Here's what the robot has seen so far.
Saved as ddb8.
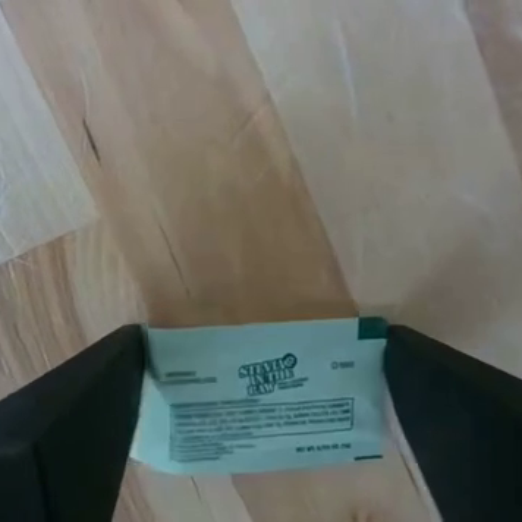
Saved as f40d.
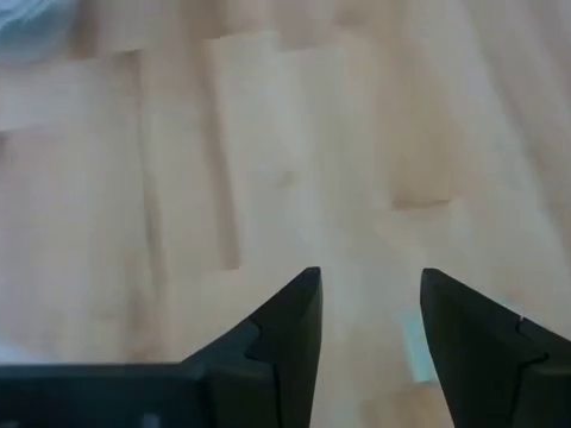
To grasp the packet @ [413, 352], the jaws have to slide right.
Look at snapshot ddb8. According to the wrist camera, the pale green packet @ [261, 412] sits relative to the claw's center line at 1 mm down.
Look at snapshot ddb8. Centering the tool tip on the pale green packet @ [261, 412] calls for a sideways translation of 3 mm left.
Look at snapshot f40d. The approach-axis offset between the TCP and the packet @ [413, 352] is 68 mm.
